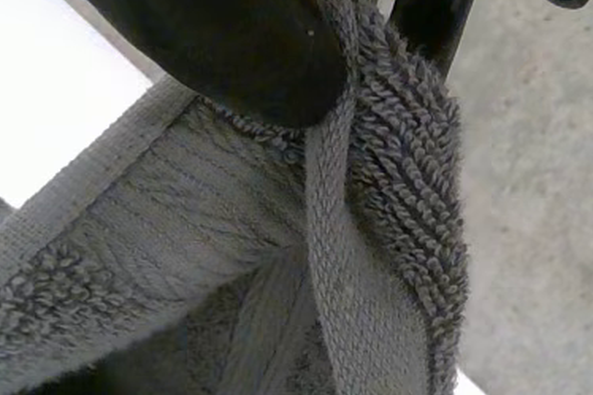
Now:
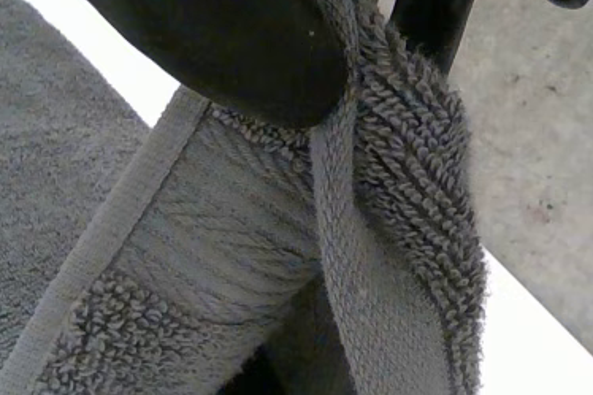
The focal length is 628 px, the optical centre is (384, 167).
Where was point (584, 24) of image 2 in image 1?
[469, 85]
